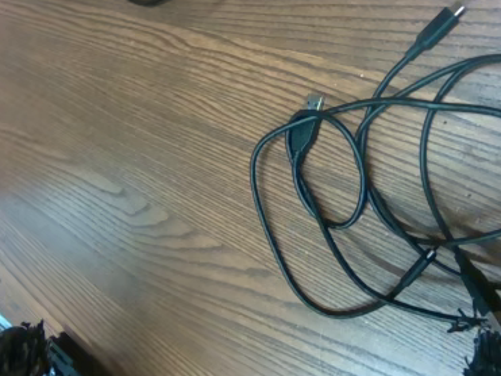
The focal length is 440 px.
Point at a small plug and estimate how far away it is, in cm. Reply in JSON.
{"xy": [446, 22], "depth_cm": 25.2}
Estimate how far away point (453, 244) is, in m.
0.253
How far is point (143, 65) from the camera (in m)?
0.405
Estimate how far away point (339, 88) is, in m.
0.299
